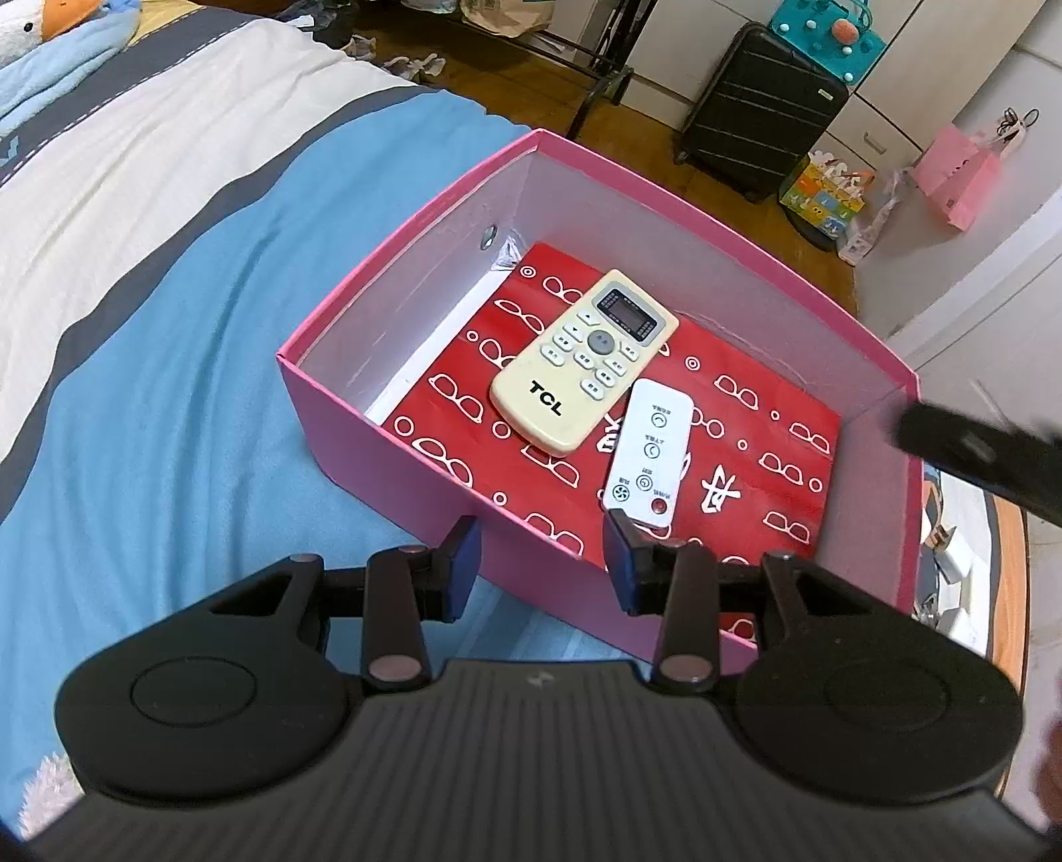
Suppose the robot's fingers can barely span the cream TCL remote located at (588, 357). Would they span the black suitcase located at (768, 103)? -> no
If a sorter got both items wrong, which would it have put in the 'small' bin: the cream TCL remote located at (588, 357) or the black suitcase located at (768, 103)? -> the black suitcase
